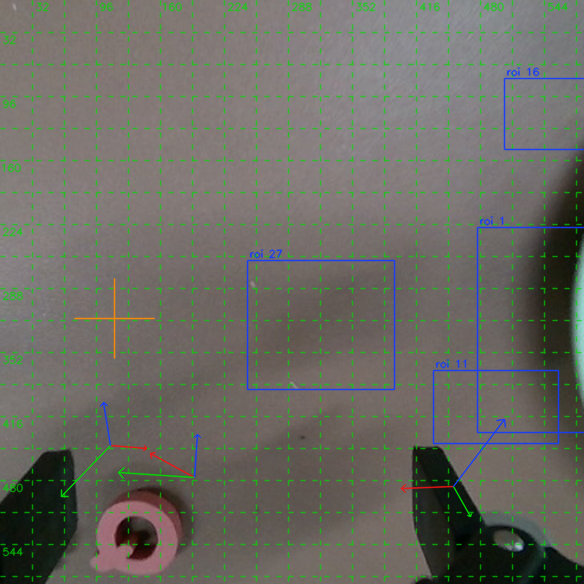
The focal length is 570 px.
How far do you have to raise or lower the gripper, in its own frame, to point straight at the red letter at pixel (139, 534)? 64 mm down.
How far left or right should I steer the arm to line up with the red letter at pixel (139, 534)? About 46 mm left, I think.
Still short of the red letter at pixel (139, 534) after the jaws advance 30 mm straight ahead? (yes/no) yes
